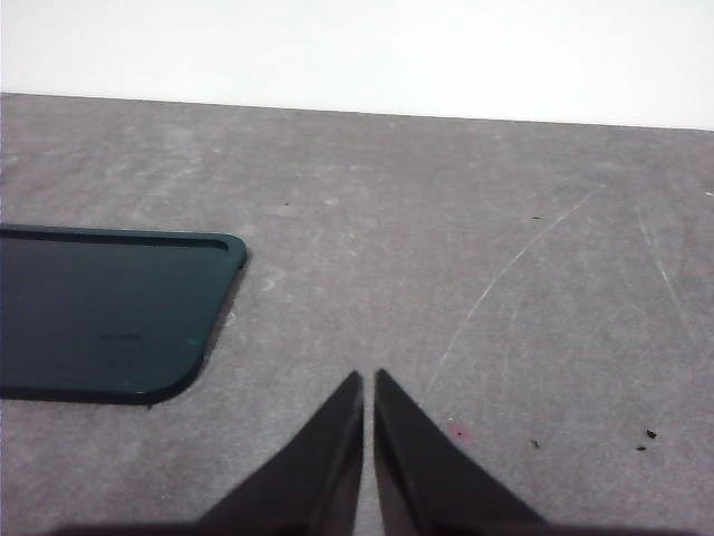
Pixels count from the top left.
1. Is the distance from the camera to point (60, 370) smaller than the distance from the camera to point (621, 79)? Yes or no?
Yes.
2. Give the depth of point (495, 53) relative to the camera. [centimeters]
About 63.5 cm from the camera.
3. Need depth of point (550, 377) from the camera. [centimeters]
Point (550, 377) sits about 28.7 cm away.
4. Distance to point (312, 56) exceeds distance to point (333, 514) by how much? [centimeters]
It's 57.0 cm deeper.
